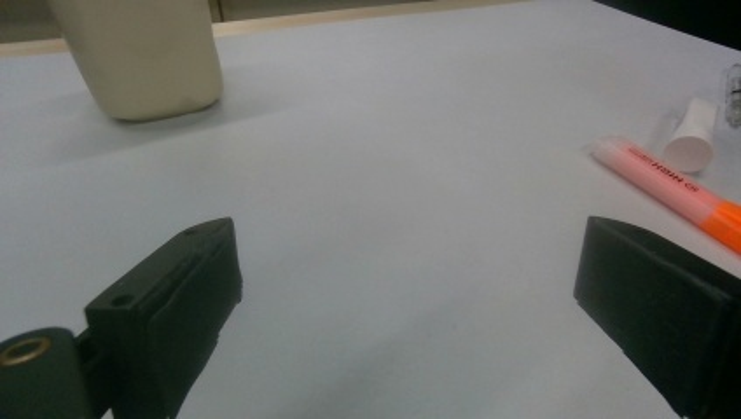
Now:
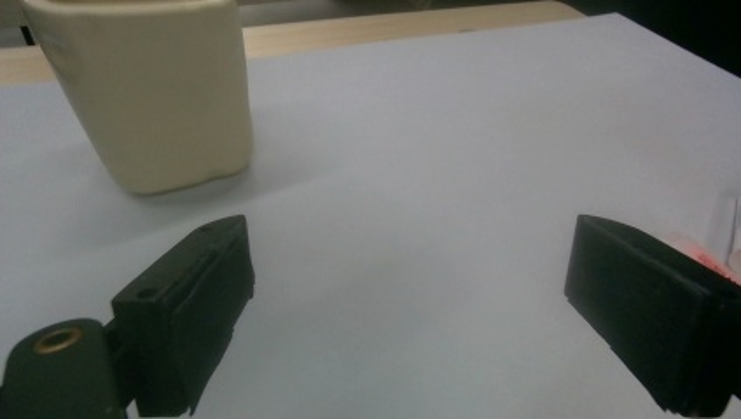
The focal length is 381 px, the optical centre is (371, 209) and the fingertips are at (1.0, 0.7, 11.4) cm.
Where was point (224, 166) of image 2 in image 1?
[195, 96]
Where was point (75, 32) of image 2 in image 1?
out of view
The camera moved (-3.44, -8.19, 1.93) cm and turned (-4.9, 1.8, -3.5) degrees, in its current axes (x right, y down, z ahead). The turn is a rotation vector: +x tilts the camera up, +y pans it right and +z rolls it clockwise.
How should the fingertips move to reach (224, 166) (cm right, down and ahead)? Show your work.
In image 1: (195, 96)
Lens distortion: small
Corrected for the turn = (195, 96) rotated by (4.9, -1.8, 3.5) degrees = (183, 46)
Parallax in y = 46 - 166 = -120 px
Pixels from centre = 46 - 209 = -163 px
Depth = (focal length * move down - pixels from centre * move ahead) / parallax = (381 * (-8.19) - (-163) * 1.93) / (-120) = (-3120.39 - (-314.59)) / (-120) = -2805.8 / (-120) = 23.4 cm
Right of the camera = (x - centre x) * depth / focal length = (224 - 371) * 23.4 / 381 = -9.0 cm
Down from the camera = (y - centre y) * depth / focal length = (166 - 209) * 23.4 / 381 = -2.6 cm
From the fingertips = (right, down, depth) - fingertips = (-9.0, -2.6, 23.4) - (1.0, 0.7, 11.4) = (-10.0, -3.3, 12.0) cm
Is that point where the fingertips would close? no
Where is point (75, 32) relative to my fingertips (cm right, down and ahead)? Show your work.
In image 1: out of view, so can't triangulate
Depth: about 15.1 cm
Right of the camera: about -11.9 cm
Down from the camera: about -7.1 cm
From the fingertips = (right, down, depth) - fingertips = (-11.9, -7.1, 15.1) - (1.0, 0.7, 11.4) = (-12.9, -7.8, 3.7) cm
Is that point where the fingertips would close? no
